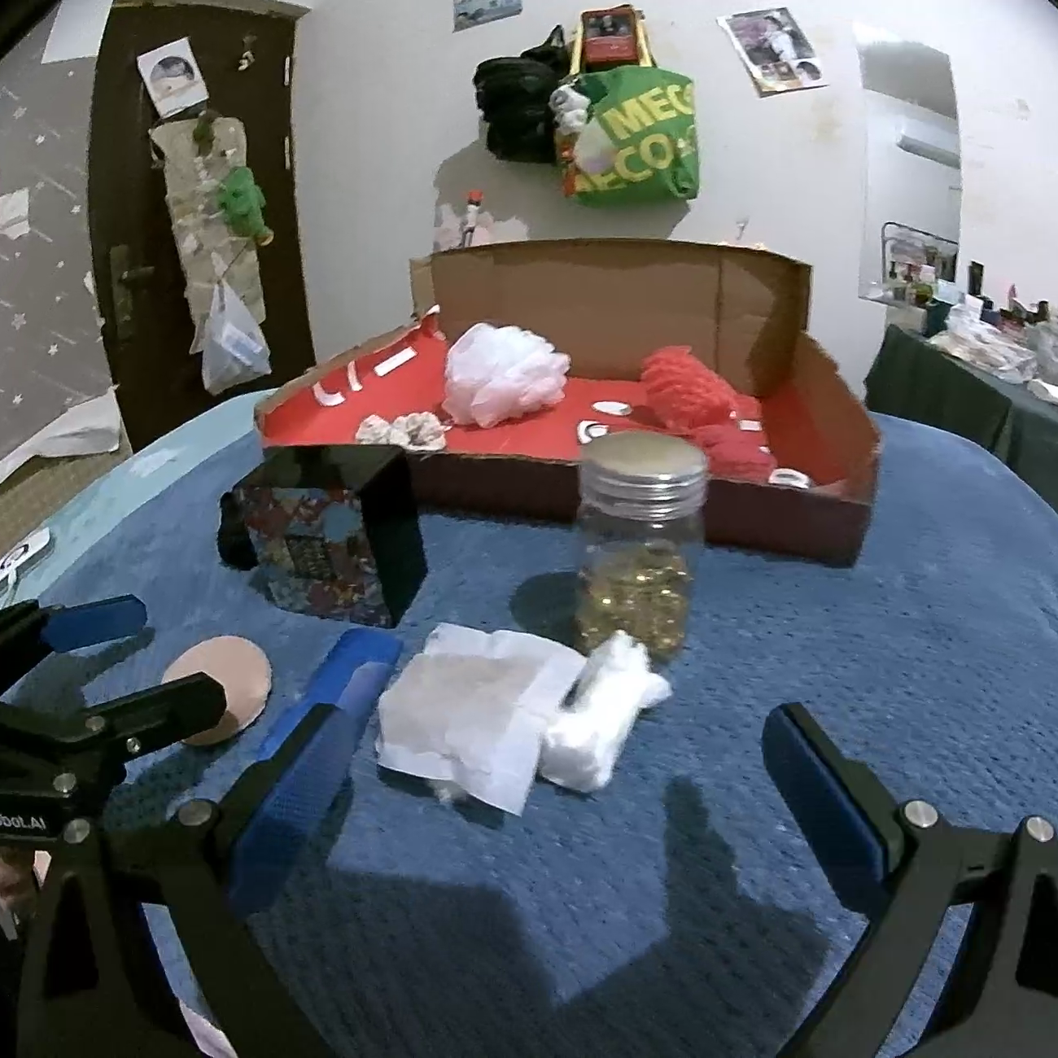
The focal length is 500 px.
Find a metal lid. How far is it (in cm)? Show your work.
Location: (637, 475)
Edges: (579, 475), (706, 475)
Size in pixels = 706 − 579 = 127 px
Actual size ≈ 3.8 cm
Depth = focal length × actual size ÷ size in pixels = 500 × 3.8 ÷ 127 = 15.0 cm
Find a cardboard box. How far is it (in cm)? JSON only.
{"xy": [605, 299], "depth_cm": 40.7}
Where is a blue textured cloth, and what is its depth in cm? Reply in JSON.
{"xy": [665, 912], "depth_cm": 10.6}
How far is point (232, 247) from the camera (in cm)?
100.3
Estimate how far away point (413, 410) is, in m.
0.387
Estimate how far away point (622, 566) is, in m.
0.154
